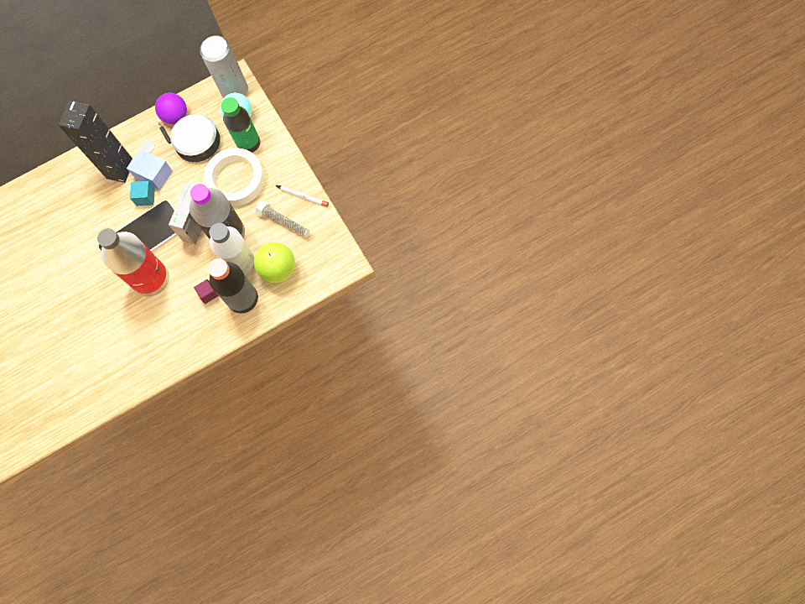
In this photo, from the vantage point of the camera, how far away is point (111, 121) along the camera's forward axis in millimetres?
1907

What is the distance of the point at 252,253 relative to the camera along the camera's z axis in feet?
4.609

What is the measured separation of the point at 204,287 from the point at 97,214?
270 millimetres

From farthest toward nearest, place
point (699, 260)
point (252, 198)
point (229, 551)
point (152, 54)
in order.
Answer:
point (699, 260)
point (229, 551)
point (152, 54)
point (252, 198)

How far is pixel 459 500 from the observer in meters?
1.920

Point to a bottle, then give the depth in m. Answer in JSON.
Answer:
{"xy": [240, 125], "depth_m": 1.390}

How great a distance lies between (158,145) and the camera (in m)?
1.495

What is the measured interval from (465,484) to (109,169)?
1.075m

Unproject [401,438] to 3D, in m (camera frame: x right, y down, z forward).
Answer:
(-0.003, 0.335, 1.979)

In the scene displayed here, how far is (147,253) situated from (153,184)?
0.195 m

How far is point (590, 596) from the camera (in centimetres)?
183.0

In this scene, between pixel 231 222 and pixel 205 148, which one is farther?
pixel 205 148

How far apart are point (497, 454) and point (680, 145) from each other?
38.42 inches

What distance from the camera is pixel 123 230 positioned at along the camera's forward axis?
1434 millimetres

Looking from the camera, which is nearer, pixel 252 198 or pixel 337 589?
pixel 252 198

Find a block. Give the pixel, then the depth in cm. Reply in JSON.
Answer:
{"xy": [205, 291], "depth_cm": 136.3}

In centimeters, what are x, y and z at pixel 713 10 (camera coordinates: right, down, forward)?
(89.1, -83.6, 230.7)

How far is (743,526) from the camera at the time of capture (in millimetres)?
1854

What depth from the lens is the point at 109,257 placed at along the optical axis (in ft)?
4.146
